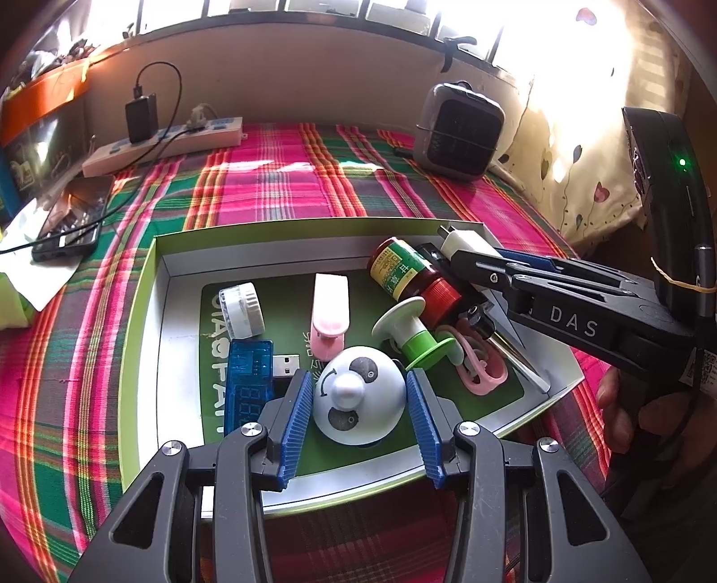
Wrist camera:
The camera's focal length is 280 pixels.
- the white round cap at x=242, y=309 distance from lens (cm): 12.1
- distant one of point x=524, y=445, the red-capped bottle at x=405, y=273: red-capped bottle at x=405, y=273
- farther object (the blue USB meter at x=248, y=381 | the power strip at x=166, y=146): power strip
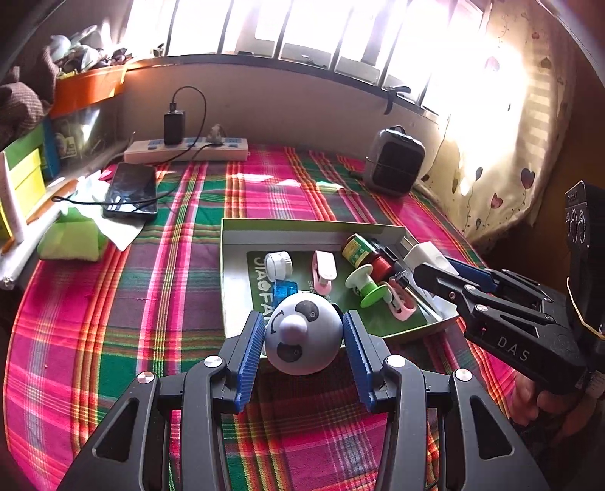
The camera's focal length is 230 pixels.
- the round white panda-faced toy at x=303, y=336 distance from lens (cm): 10.4
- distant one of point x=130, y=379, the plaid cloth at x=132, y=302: plaid cloth at x=132, y=302
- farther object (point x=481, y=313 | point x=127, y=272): point x=127, y=272
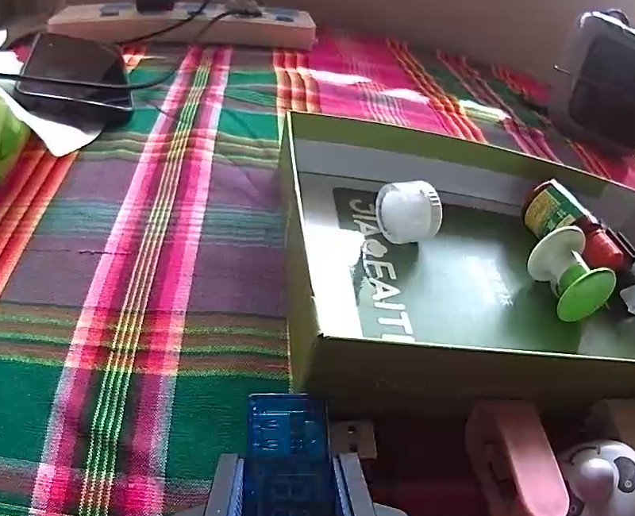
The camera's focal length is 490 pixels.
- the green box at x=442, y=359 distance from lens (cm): 13.1
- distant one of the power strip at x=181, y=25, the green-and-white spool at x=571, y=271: power strip
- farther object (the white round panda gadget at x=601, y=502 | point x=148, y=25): point x=148, y=25
